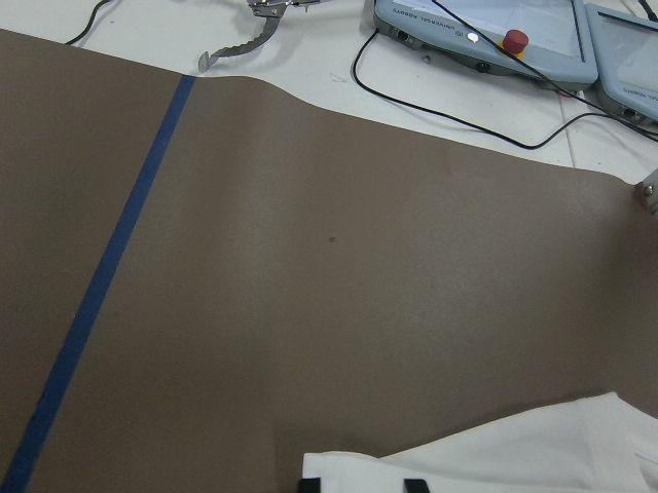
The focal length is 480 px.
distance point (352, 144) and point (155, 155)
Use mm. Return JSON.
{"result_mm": 137}
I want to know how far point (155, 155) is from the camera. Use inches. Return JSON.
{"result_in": 12.2}
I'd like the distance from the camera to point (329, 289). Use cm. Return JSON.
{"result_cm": 28.5}
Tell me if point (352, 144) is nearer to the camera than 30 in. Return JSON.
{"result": true}
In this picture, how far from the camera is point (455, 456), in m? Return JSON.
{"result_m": 0.248}
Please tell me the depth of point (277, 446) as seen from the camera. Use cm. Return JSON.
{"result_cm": 23.3}
